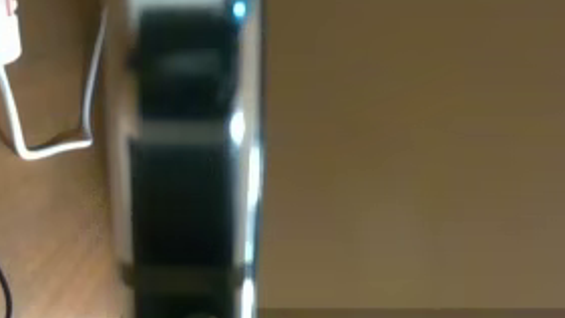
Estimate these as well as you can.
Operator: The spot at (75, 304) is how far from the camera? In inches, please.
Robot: 27.9
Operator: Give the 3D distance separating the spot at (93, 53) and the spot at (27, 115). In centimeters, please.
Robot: 24.5
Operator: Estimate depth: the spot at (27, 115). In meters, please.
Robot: 0.603
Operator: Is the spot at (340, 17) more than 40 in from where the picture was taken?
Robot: no
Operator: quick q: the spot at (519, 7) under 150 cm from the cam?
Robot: yes
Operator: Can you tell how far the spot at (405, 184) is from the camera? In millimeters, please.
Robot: 904
